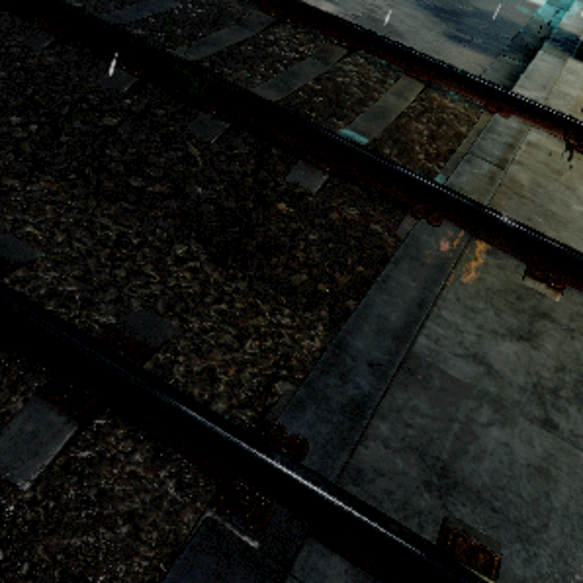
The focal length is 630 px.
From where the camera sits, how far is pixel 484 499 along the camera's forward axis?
270 centimetres

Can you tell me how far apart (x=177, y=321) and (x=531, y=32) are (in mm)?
7428

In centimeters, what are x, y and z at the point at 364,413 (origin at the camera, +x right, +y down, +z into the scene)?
(32, 51, 281)

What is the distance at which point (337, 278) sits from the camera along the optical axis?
3.59 m

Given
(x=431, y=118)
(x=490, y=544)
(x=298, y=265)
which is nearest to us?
(x=490, y=544)

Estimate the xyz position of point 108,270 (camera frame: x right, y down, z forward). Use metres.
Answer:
(-0.93, -0.12, 3.18)

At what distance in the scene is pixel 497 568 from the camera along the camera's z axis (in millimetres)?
2481

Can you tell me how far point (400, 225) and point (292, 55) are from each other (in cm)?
245

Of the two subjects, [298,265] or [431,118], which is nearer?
[298,265]

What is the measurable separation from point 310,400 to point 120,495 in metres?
0.86

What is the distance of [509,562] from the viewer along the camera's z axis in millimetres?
2538

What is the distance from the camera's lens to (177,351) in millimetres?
2887

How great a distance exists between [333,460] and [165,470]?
2.16ft

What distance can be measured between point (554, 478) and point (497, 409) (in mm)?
359

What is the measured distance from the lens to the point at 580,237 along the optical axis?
432 cm

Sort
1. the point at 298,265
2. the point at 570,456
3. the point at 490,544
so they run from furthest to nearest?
the point at 298,265 → the point at 570,456 → the point at 490,544

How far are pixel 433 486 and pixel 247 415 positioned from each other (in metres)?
0.81

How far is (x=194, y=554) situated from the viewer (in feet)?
7.33

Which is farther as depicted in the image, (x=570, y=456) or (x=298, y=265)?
(x=298, y=265)

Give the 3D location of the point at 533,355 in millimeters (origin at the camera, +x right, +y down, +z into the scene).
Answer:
(1265, 309, 3376)

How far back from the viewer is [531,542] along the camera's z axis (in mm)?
2616

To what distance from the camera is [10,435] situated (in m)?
2.41
